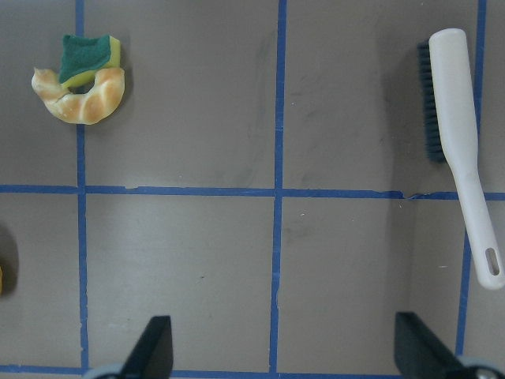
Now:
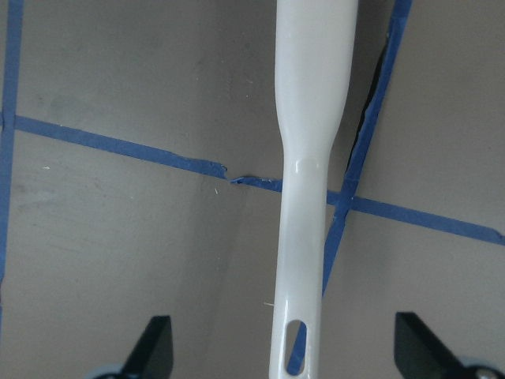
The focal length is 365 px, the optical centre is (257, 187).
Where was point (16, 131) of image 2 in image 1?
[283, 197]
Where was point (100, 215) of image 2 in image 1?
[335, 235]
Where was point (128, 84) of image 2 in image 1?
[344, 159]
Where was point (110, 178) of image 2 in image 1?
[339, 212]
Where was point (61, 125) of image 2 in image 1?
[308, 189]
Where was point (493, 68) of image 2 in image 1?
out of view
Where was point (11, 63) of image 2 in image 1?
[278, 162]
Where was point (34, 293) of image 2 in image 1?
[299, 294]
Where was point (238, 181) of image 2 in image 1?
[412, 198]
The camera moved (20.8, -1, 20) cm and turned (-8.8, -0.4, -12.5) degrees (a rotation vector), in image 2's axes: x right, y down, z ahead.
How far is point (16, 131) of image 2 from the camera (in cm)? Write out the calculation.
Same point in image 1: (283, 197)
Lens distortion: small
With the camera's turn undone = (283, 197) rotated by (8.8, 0.4, 12.5) degrees = (289, 147)
Disparity in x = 289 - 16 = 273 px
Pixels from centre = 289 - 257 = 32 px
Depth = (focal length × move right - pixels from centre × move ahead) / disparity = (365 × 20.8 - 32 × 20) / 273 = (7592 - 640) / 273 = 6952 / 273 = 25.5 cm
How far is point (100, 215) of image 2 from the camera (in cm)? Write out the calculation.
Same point in image 1: (335, 235)
Lens distortion: small
With the camera's turn undone = (335, 235) rotated by (8.8, 0.4, 12.5) degrees = (331, 195)
Disparity in x = 331 - 100 = 231 px
Pixels from centre = 331 - 257 = 74 px
Depth = (focal length × move right - pixels from centre × move ahead) / disparity = (365 × 20.8 - 74 × 20) / 231 = (7592 - 1480) / 231 = 6112 / 231 = 26.5 cm
